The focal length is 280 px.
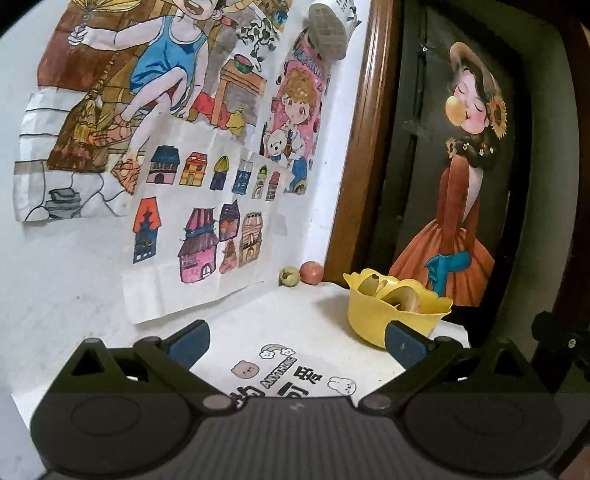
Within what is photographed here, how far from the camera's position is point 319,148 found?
71.2 centimetres

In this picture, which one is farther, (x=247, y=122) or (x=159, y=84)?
(x=247, y=122)

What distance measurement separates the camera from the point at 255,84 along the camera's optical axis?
1.281ft

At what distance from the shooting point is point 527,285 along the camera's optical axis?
1089 mm

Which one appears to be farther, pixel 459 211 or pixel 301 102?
pixel 459 211

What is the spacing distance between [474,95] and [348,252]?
955mm

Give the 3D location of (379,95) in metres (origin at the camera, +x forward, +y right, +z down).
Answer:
(0.670, 0.238, -0.462)

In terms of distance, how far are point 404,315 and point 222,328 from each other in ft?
0.95

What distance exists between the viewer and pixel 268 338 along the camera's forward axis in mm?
429

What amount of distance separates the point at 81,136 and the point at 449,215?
114.0cm

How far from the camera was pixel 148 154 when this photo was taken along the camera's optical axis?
0.26 metres

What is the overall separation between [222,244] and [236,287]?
0.11m

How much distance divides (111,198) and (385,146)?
880 millimetres

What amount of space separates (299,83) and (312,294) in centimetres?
50.1

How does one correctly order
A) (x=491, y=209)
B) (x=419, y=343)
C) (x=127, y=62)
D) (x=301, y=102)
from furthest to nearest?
(x=491, y=209) → (x=301, y=102) → (x=127, y=62) → (x=419, y=343)

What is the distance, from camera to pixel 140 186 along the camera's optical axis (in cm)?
27.0

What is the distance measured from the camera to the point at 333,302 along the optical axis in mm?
639

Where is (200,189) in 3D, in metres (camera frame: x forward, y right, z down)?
(0.362, -0.136, -0.092)

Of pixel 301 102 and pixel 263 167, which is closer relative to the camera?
pixel 263 167

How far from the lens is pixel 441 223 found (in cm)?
97.6

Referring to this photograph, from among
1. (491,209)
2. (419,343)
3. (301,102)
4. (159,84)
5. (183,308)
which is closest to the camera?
(419,343)

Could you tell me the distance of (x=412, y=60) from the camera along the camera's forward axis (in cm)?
80.9

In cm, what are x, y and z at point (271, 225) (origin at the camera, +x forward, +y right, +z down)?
(59.0, -5.4, -6.4)
